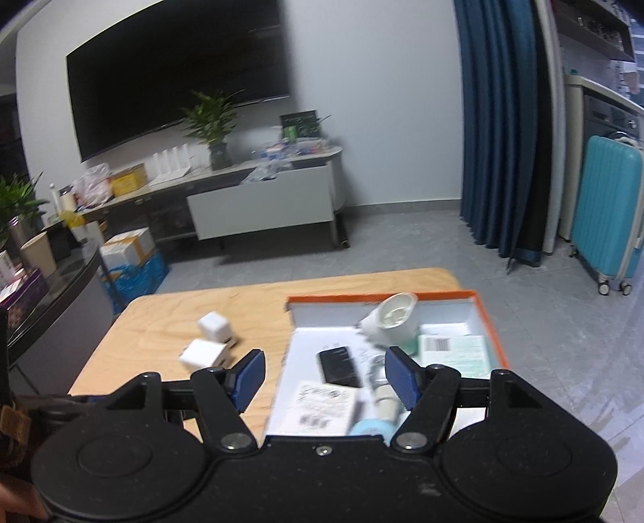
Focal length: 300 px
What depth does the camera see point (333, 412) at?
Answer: 25.4 cm.
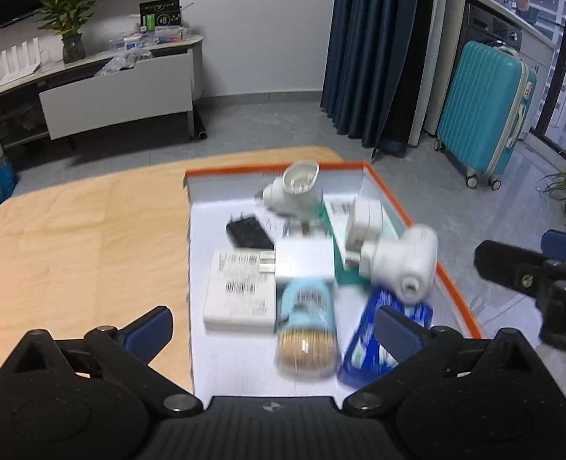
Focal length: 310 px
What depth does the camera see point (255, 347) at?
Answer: 24.7 cm.
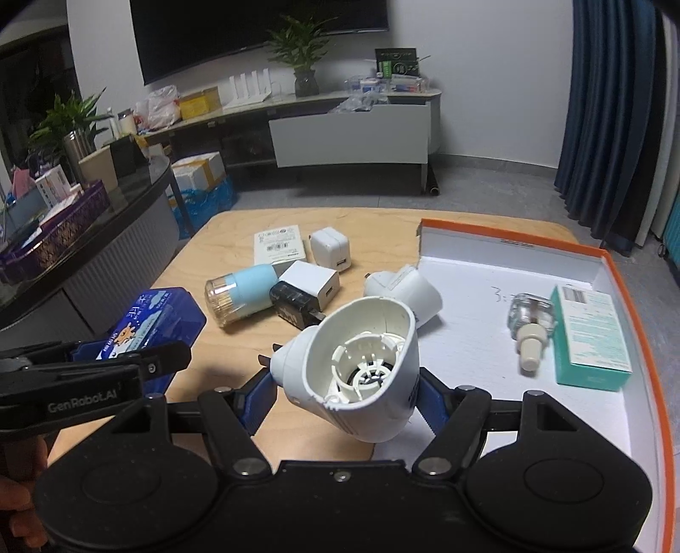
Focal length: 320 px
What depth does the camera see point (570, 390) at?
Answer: 21.0 cm.
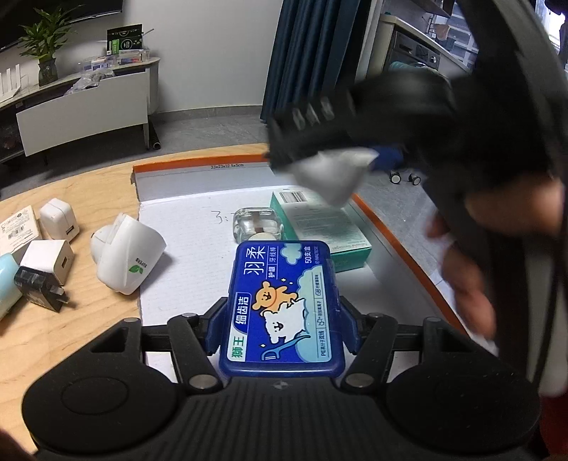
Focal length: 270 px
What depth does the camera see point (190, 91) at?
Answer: 134.5 cm.
